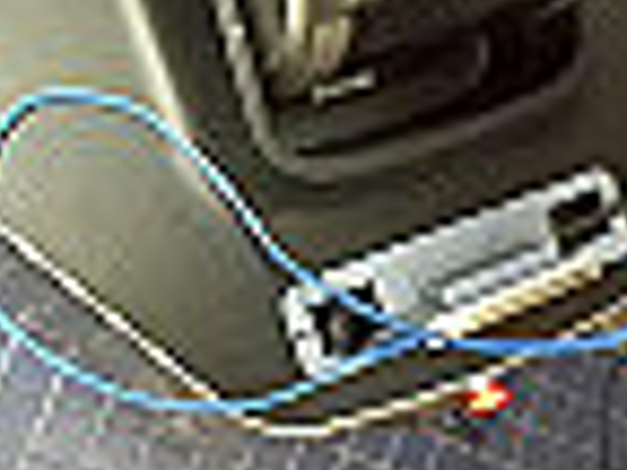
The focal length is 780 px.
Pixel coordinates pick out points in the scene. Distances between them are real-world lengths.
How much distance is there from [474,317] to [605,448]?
0.623 metres

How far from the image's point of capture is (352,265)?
426mm

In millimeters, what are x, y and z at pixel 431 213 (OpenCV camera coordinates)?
(62, -12, 448)

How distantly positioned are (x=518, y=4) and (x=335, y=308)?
0.174 metres

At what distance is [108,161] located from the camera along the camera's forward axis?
14.72 inches

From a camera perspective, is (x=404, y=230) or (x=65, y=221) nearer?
(x=65, y=221)

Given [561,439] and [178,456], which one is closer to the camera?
[178,456]

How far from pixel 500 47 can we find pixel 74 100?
27.0cm

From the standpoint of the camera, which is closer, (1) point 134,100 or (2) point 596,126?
(1) point 134,100

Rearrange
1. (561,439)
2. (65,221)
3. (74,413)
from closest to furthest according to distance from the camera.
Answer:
(65,221) → (74,413) → (561,439)

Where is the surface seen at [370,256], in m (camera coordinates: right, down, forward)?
(0.028, 0.012, 0.431)

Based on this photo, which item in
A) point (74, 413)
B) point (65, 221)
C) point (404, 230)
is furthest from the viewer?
point (74, 413)

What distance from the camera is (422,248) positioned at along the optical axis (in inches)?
17.43

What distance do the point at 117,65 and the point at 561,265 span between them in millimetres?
251

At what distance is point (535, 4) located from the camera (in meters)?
0.419

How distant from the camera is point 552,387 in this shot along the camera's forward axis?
36.32 inches

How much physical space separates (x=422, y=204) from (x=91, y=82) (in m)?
0.191

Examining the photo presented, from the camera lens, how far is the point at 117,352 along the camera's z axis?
62.5cm

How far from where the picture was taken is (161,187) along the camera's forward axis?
384mm

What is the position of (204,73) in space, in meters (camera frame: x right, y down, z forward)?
(-0.054, -0.079, 0.383)

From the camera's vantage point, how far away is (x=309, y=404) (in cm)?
40.6

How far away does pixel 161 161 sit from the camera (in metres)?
0.385

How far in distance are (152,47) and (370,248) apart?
156mm
